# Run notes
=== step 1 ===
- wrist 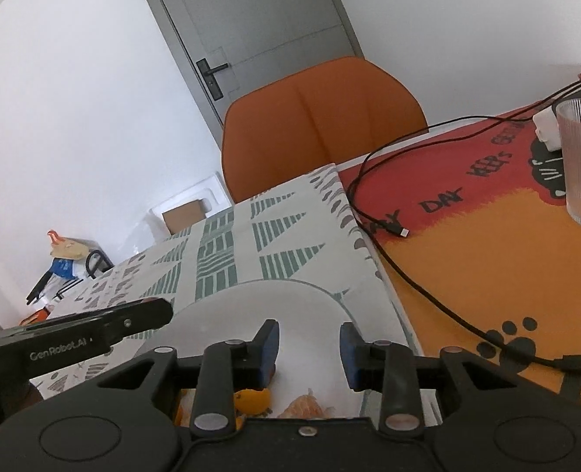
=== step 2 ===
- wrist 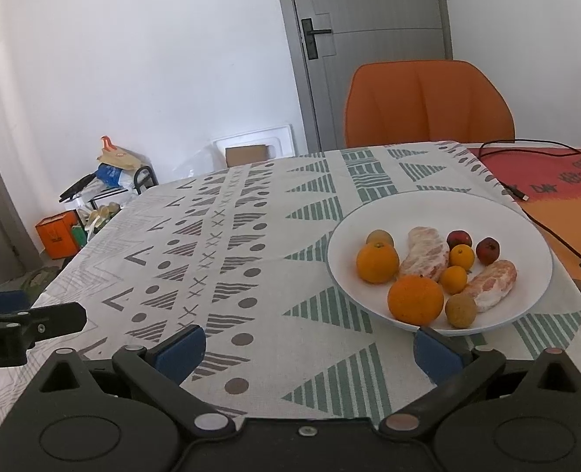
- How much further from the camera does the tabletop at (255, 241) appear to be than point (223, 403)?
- 18.7cm
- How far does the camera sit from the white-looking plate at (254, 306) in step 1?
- 26.0cm
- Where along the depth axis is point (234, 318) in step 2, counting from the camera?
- 29.3cm
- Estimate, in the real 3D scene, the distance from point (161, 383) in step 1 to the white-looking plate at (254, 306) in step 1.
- 19.1cm
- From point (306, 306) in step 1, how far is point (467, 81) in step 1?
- 90.2cm
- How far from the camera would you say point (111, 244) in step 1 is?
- 185.3cm
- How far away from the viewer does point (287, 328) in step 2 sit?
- 26.9cm
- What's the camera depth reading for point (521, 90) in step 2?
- 90.7cm
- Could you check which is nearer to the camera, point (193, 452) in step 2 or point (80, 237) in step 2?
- Point (193, 452) in step 2
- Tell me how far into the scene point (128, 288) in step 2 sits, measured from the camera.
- 37.3cm
